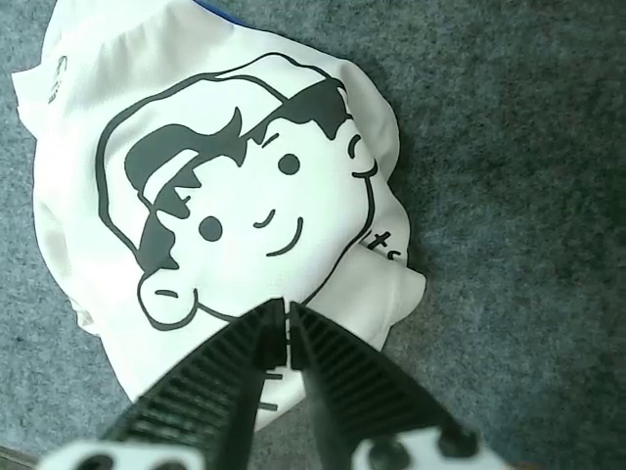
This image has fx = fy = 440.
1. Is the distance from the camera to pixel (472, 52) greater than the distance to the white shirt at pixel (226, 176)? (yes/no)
Yes.
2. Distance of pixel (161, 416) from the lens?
8.6 cm.
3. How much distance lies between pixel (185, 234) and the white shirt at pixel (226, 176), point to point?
3.0 cm.
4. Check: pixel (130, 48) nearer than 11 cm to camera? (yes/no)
No.
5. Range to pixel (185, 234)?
18.8 cm.
